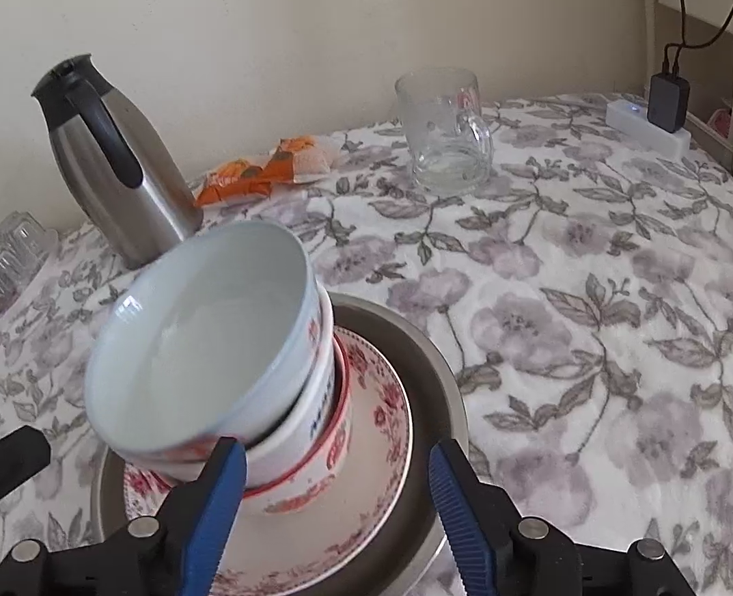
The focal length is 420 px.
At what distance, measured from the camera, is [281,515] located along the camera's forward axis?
0.204m

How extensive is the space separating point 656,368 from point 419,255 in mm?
218

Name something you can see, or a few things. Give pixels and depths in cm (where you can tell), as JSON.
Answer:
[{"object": "top white bowl", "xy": [196, 346], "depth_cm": 18.0}, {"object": "glass mug", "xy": [445, 134]}, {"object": "metal pan", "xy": [434, 372], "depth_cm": 21.9}, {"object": "round table", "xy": [632, 332], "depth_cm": 26.4}]

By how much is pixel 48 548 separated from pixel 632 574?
15.99 inches

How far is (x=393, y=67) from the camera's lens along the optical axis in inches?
21.61

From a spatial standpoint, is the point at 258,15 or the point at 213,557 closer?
the point at 213,557

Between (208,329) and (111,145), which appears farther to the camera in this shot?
(111,145)

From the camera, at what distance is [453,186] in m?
0.409

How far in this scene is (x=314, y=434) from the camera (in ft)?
0.530

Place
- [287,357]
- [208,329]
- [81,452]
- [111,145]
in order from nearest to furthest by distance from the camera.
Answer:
[287,357]
[208,329]
[81,452]
[111,145]

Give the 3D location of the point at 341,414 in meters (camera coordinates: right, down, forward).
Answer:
(-0.010, 0.049, 0.173)

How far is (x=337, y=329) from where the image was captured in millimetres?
263

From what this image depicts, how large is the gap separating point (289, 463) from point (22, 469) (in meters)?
0.106

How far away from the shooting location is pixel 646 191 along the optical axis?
0.359 m

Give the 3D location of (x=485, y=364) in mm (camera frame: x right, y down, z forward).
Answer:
(82, 45, 279)

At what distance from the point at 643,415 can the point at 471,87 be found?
302 mm

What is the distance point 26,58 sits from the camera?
424 mm

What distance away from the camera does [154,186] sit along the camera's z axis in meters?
0.426
